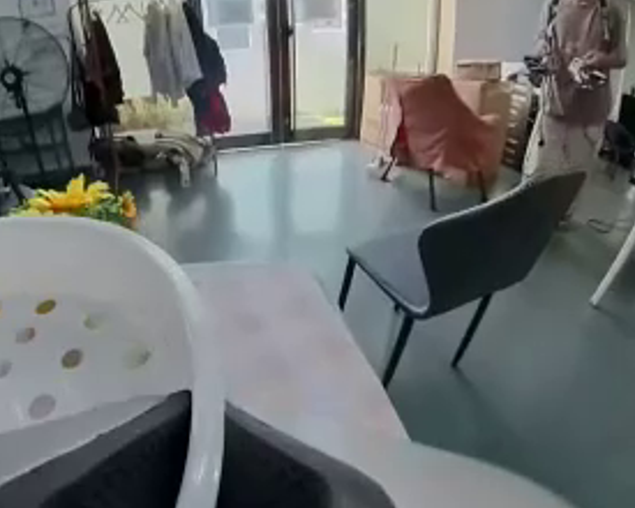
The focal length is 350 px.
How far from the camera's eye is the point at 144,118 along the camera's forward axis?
2629 millimetres

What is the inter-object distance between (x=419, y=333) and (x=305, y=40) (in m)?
2.778

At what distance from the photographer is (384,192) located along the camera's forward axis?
2.566m

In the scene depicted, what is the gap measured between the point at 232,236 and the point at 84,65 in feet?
5.687

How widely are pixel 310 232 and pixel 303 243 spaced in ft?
0.428

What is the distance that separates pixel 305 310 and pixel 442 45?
12.876ft

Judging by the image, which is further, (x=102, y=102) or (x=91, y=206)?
(x=102, y=102)

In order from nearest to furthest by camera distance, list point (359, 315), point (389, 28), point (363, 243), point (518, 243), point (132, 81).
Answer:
point (518, 243)
point (363, 243)
point (359, 315)
point (132, 81)
point (389, 28)

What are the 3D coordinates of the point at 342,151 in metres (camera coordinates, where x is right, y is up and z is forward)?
(0.261, 0.949, 3.279)

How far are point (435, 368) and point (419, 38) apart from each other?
11.120 feet

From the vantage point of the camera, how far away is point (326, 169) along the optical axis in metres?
2.869

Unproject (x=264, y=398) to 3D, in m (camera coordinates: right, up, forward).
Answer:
(-0.044, -0.135, 0.316)

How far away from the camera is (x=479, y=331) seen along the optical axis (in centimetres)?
145.6

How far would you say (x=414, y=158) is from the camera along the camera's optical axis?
231.5 centimetres

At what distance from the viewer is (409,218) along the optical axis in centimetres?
227.7

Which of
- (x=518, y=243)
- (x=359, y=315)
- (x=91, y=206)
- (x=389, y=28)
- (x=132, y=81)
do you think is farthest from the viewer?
(x=389, y=28)

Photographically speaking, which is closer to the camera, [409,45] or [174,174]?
[174,174]

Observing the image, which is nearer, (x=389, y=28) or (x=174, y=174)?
(x=174, y=174)

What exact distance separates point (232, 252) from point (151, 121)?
1.705 metres

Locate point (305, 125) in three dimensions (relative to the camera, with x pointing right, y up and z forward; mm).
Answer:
(-75, 1269, 3412)

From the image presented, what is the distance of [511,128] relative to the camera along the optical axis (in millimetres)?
3060

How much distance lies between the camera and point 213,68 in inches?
93.16

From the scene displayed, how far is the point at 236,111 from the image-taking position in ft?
10.101
